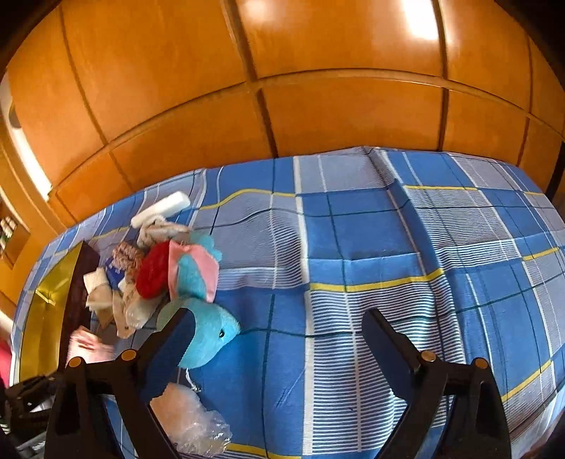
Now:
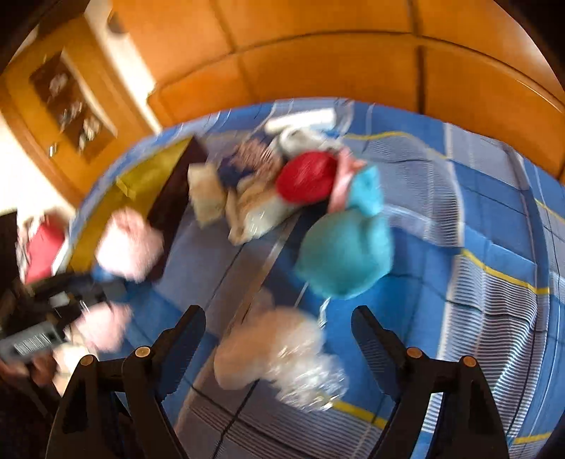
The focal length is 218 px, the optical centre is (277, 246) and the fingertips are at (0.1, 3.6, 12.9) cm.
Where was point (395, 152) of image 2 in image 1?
[239, 212]
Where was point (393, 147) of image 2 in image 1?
[238, 207]
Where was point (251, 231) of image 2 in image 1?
[133, 324]
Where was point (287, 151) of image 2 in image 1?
[146, 246]
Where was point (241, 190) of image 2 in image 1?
[122, 289]
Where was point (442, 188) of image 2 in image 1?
[284, 231]
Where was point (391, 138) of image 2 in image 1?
[236, 199]
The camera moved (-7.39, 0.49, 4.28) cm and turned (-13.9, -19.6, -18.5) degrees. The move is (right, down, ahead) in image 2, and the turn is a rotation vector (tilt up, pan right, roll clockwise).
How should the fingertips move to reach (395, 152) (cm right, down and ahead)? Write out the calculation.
Match in image 1: (239, 212)
Lens distortion: too large to triangulate
Depth by eye ≈ 22.7 cm
Right of the camera ≈ 14.9 cm
Down from the camera ≈ -11.9 cm
Offset = (right, down, depth) - fingertips = (14.9, -11.9, 22.7) - (0.1, 3.6, 12.9) = (14.8, -15.5, 9.8) cm
Between the fingers? no
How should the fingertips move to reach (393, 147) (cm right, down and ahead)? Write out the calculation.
Match in image 1: (238, 207)
Lens distortion: too large to triangulate
Depth by eye ≈ 23.1 cm
Right of the camera ≈ 14.9 cm
Down from the camera ≈ -12.9 cm
Offset = (right, down, depth) - fingertips = (14.9, -12.9, 23.1) - (0.1, 3.6, 12.9) = (14.8, -16.5, 10.2) cm
Between the fingers? no
